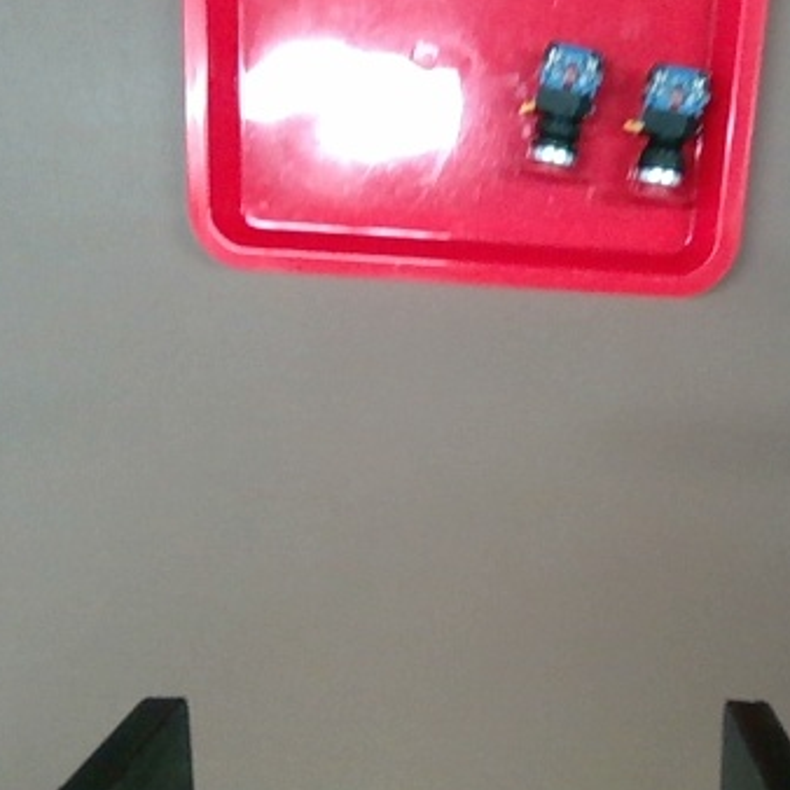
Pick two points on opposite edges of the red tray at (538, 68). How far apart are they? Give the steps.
True size ≈ 33.5 cm
Opposite edges: (188, 68), (758, 68)
Size in the image = 758 - 188 = 570 px
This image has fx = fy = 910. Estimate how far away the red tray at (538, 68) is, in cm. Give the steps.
Depth = focal length · true size / size in the image = 910 · 33.5 / 570 = 53.5 cm
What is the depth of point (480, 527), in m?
0.627
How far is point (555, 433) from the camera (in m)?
0.608
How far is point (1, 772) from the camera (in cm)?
69.4
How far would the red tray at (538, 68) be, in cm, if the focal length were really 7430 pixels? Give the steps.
Depth = focal length · true size / size in the image = 7430 · 33.5 / 570 = 436.7 cm
